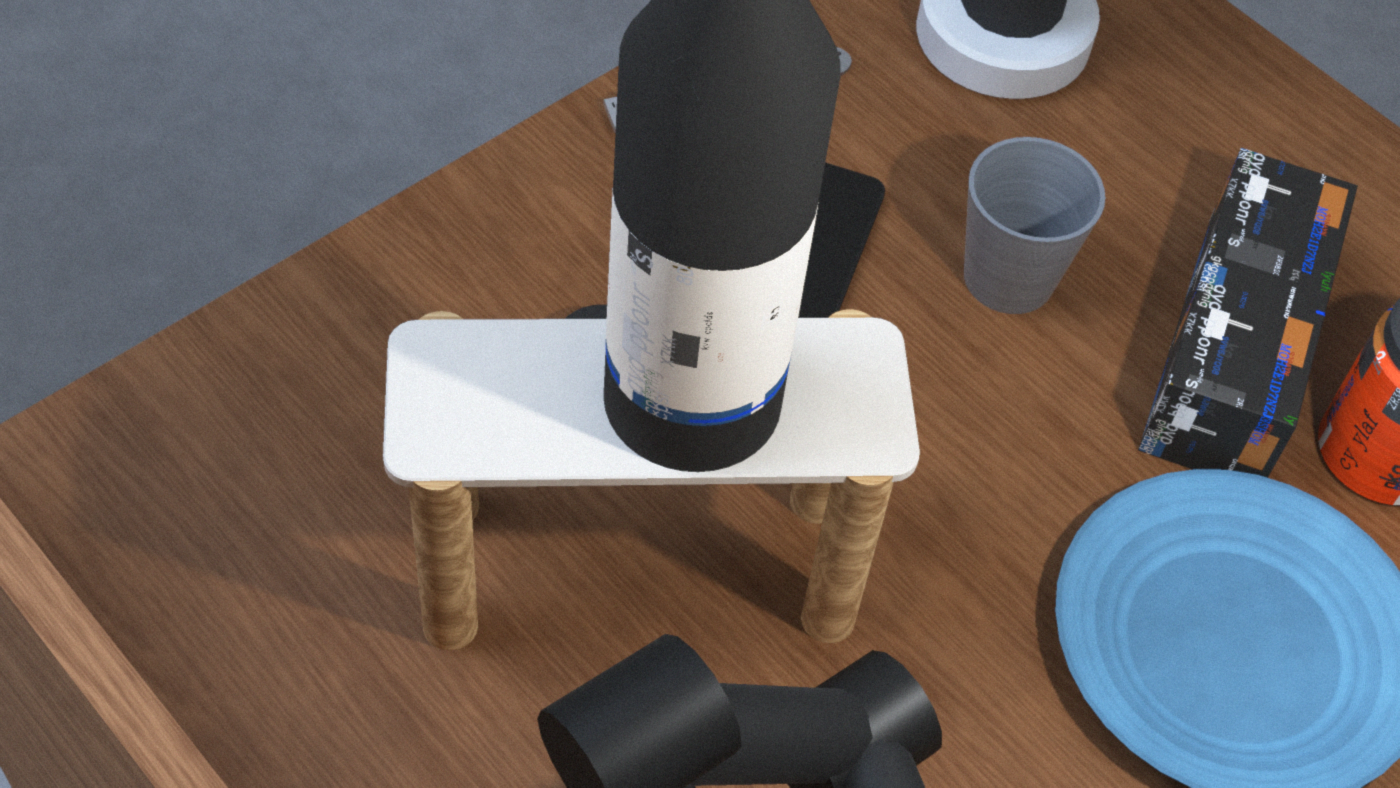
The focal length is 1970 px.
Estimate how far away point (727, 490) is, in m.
1.133
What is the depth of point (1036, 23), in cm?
130.0
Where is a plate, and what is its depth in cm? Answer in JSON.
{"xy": [1235, 632], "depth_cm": 109.7}
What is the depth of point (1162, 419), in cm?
113.6
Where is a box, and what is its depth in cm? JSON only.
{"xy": [1251, 319], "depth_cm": 114.0}
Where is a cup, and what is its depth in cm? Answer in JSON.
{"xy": [1029, 205], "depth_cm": 122.4}
